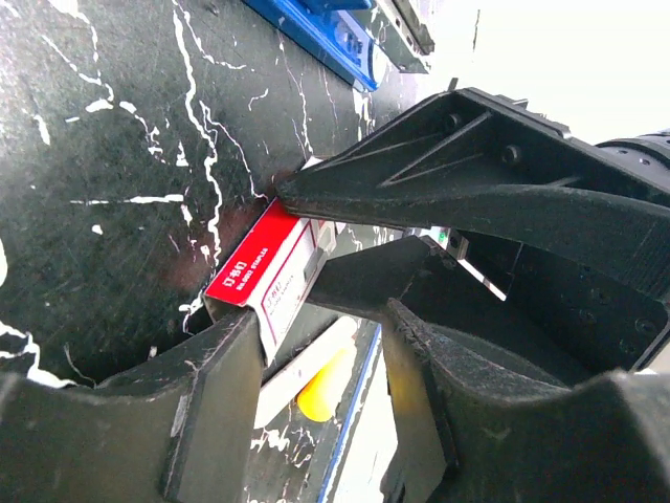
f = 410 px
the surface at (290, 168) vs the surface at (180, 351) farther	The surface at (290, 168).
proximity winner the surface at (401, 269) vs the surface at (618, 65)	The surface at (401, 269).
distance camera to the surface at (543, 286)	151 millimeters.
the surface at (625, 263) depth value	106 millimeters.
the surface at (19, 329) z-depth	75 millimeters.
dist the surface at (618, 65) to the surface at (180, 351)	842 millimeters.
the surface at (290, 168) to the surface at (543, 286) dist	106 millimeters.
